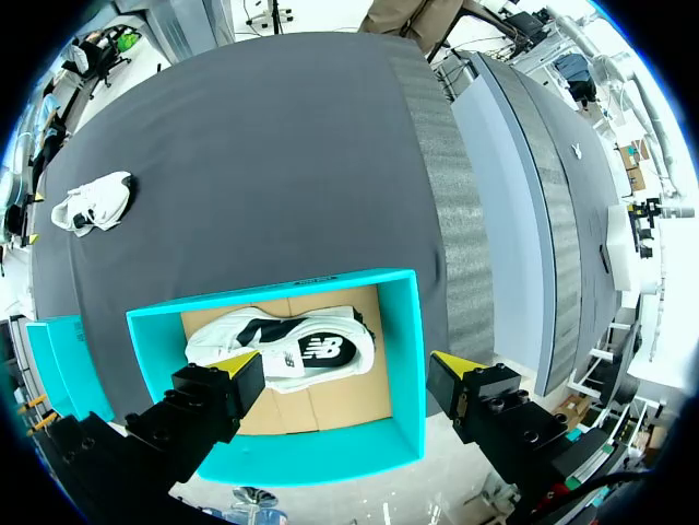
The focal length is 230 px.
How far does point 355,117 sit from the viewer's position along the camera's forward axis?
1.242 feet

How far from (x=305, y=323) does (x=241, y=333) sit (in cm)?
9.5

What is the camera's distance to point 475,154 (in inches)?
28.20

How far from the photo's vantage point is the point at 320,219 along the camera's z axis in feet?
1.207

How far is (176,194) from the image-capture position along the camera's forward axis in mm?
326

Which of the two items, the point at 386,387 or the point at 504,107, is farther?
the point at 504,107

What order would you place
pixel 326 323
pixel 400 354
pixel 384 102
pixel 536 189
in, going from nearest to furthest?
pixel 326 323 < pixel 400 354 < pixel 384 102 < pixel 536 189

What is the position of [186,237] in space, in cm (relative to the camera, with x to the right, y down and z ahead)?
(-28.3, -5.3, 33.1)

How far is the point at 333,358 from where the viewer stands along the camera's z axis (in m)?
0.310

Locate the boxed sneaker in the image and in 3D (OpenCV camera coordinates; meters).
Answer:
(279,348), at (-0.083, 0.097, 0.260)

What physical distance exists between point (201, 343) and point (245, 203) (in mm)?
235

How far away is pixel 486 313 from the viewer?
0.424 metres

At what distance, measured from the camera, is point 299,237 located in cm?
36.3

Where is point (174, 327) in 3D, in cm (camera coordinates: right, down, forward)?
(-29.1, 9.9, 29.8)

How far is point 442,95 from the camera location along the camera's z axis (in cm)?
41.3

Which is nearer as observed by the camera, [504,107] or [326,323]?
[326,323]

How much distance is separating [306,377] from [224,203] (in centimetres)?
30.4

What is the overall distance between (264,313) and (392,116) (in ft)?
1.448
